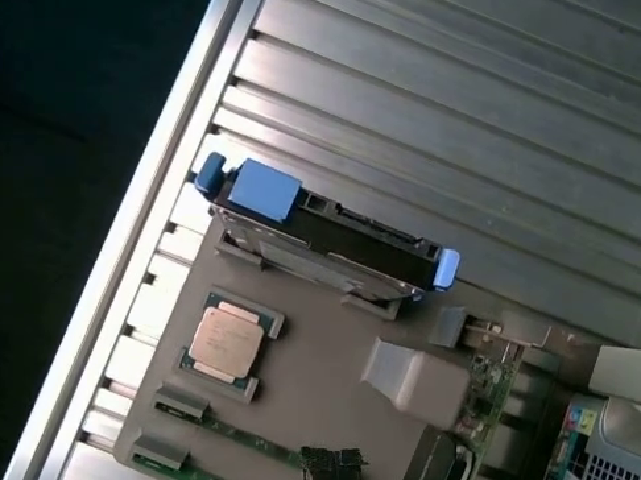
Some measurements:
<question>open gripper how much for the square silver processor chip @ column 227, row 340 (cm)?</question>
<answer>4.4 centimetres</answer>
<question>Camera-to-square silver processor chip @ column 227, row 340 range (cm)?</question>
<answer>35.1 centimetres</answer>
